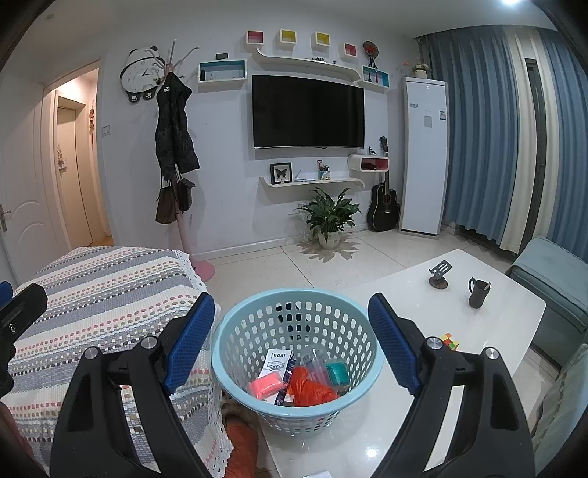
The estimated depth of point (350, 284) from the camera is 152 centimetres.
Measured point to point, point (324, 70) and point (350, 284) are 187 centimetres apart.
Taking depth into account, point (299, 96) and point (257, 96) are 36 centimetres apart.
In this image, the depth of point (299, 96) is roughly 161 centimetres.
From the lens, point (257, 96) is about 150 centimetres away.
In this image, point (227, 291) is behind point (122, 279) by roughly 115 centimetres.
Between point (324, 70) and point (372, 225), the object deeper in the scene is point (372, 225).
